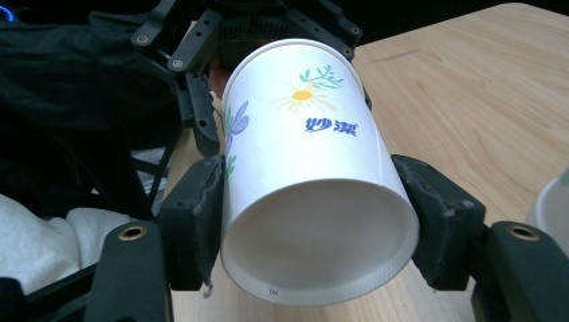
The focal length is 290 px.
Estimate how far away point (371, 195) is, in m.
0.069
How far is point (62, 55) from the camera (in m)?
0.288
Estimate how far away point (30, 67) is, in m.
0.291
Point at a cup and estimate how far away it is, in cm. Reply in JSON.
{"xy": [321, 223], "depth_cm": 7.3}
